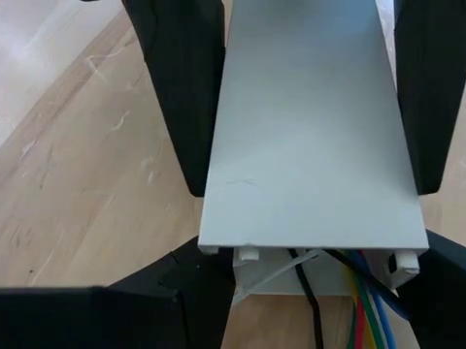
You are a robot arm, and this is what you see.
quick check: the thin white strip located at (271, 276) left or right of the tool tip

left

